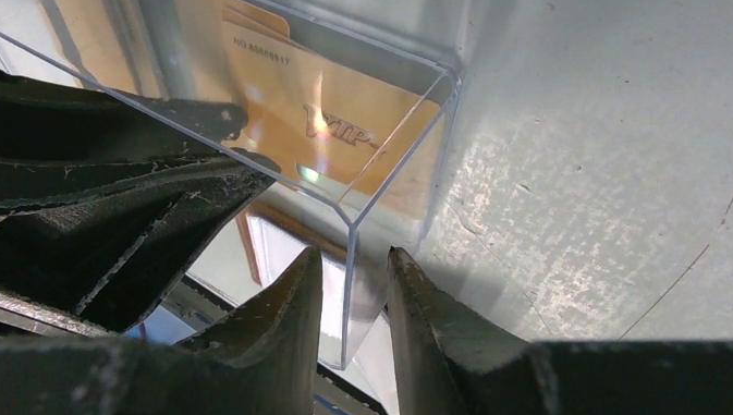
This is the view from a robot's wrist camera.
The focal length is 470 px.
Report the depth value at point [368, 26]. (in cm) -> Relative to the camera, point [368, 26] sits at a depth of 14.0 cm.
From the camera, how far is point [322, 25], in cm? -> In camera coordinates, point [322, 25] has a depth of 14.7 cm.
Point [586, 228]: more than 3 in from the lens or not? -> yes
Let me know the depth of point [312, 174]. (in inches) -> From the lens, point [312, 174] is about 7.6 in away.
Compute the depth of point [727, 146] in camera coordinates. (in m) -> The camera sees point [727, 146] at a depth of 0.110 m.
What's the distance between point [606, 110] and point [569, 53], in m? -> Point [606, 110] and point [569, 53] are 0.018 m apart.
